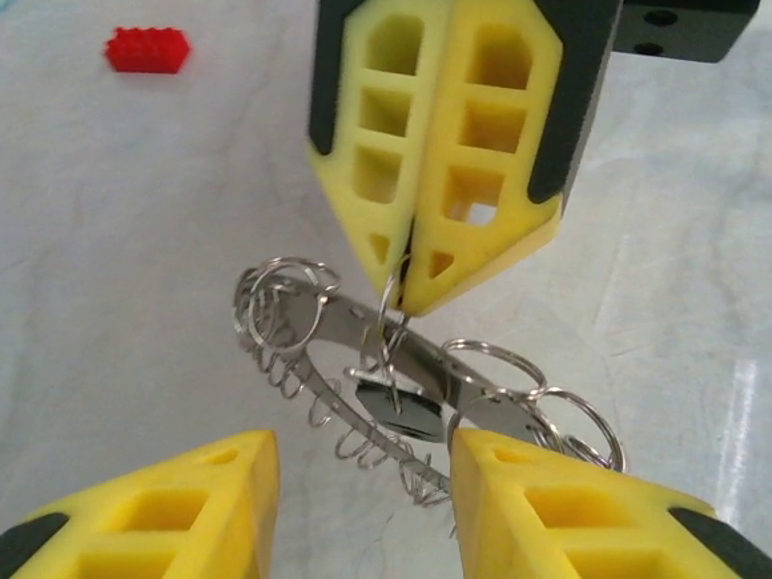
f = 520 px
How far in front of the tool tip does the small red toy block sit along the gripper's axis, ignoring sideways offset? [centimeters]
39.2 centimeters
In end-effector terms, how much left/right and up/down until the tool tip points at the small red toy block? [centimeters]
Left by 18.5 centimeters; up by 4.2 centimeters
